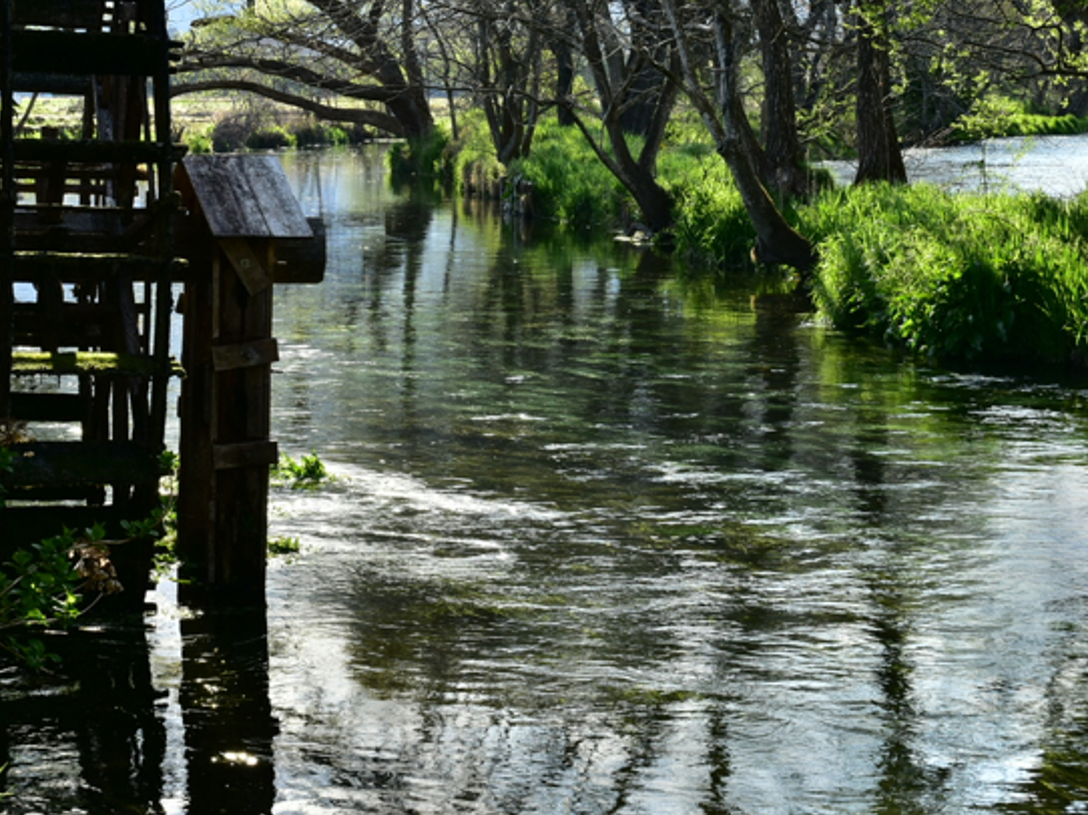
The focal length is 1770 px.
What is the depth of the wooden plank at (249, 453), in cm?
799.6
